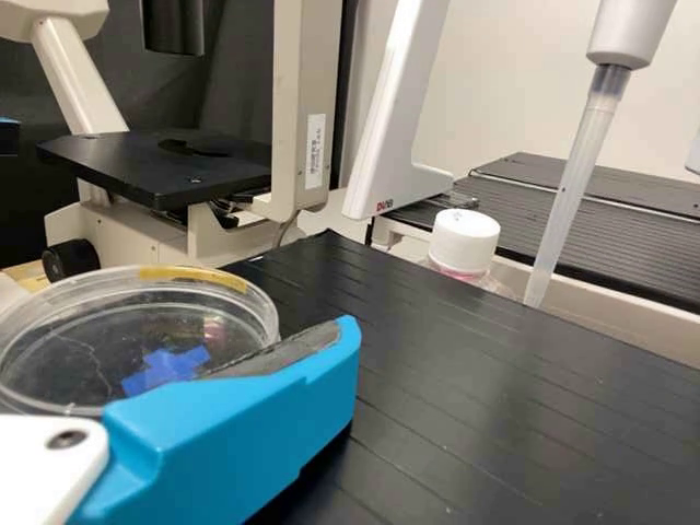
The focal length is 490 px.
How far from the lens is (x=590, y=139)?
0.844 feet

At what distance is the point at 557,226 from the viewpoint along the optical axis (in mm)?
272

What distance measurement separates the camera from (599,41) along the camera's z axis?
9.50 inches

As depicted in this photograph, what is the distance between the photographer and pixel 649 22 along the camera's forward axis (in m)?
0.232

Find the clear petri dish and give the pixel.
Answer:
(138, 275)

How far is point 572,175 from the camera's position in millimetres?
264

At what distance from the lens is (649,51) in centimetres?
23.6
